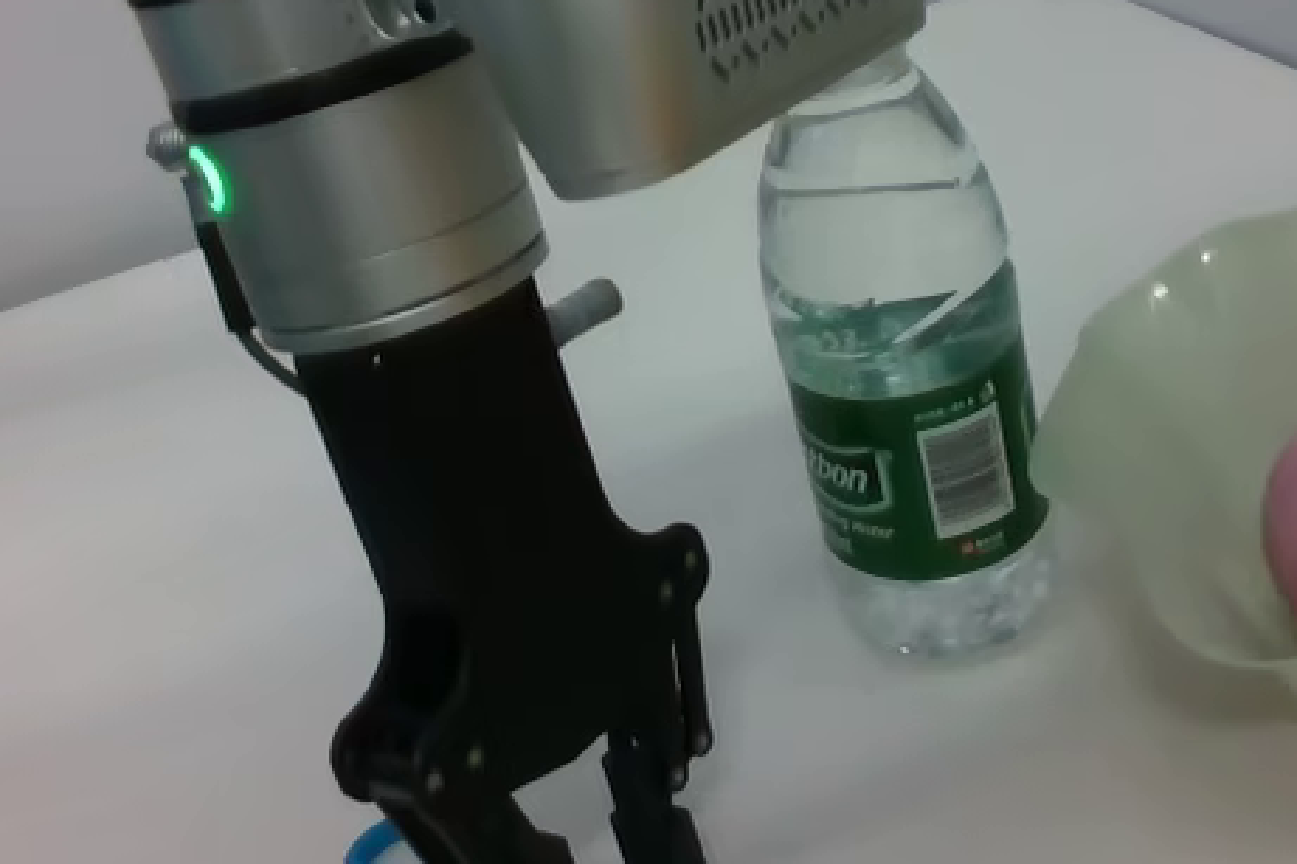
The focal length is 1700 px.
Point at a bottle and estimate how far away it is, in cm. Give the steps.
Position in the image: (887, 271)
Opposite edges: (788, 378), (1019, 332)
Size in the image = sqrt((1019 - 788)**2 + (378 - 332)**2) = 236 px
True size ~ 5.6 cm
Distance from the camera = focal length * true size / size in the image = 1700 * 5.6 / 236 = 40.3 cm
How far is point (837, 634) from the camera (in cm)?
44.8
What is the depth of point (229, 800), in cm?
44.2
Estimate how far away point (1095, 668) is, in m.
0.416
